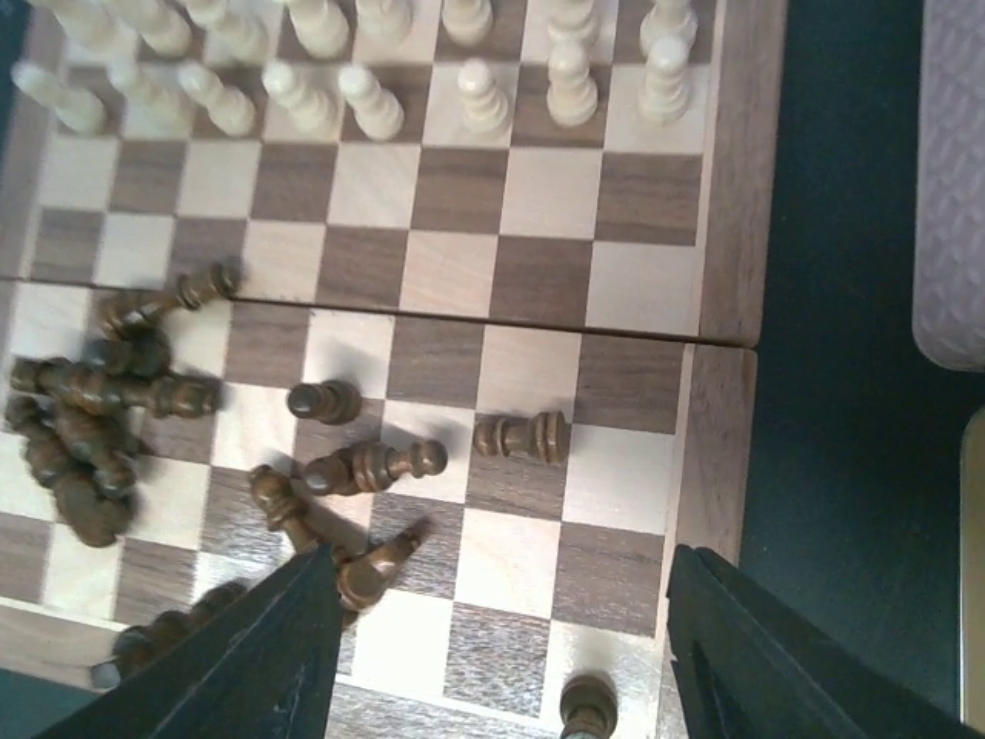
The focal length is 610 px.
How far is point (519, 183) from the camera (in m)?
0.196
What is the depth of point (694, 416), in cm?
17.9
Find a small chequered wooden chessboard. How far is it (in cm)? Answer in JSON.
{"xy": [459, 276], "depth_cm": 19.7}
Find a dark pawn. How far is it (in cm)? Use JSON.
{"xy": [330, 401], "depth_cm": 18.3}
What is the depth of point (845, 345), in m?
0.196
